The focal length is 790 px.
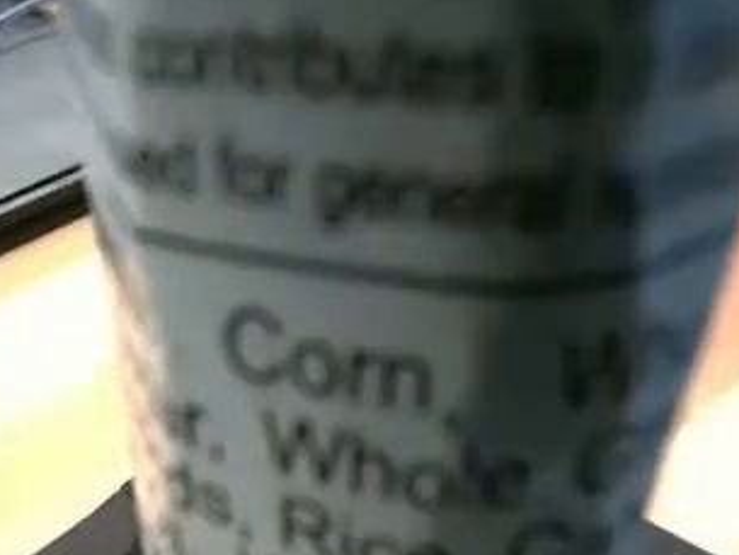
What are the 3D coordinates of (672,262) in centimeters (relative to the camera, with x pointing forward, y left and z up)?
(4.6, -1.7, 0.1)

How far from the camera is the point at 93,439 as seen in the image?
0.851 feet

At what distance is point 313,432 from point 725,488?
0.228 m

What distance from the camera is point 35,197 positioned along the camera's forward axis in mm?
351

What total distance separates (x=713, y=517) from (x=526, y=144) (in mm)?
225

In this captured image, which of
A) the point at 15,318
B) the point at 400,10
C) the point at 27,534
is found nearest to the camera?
the point at 400,10

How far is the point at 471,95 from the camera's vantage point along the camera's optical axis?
0.131 feet

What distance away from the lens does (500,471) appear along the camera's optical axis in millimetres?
47

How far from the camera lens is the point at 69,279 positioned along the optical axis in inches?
12.70

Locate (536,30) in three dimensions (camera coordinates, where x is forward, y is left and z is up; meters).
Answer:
(0.039, -0.008, 0.012)

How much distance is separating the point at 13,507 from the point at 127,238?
230 millimetres

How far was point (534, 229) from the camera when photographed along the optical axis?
43mm

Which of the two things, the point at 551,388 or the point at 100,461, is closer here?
the point at 551,388

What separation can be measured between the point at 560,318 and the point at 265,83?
0.067ft

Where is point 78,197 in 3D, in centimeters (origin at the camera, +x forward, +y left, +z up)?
(36.4, 14.1, 3.9)

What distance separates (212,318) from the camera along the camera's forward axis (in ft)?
0.151

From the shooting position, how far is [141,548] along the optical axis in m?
0.060

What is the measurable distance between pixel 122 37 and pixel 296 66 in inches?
0.42

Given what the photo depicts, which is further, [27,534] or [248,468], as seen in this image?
[27,534]

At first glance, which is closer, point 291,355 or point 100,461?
point 291,355

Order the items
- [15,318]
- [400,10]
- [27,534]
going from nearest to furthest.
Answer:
1. [400,10]
2. [27,534]
3. [15,318]

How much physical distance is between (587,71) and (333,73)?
0.041 ft

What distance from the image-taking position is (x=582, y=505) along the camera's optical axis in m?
0.050
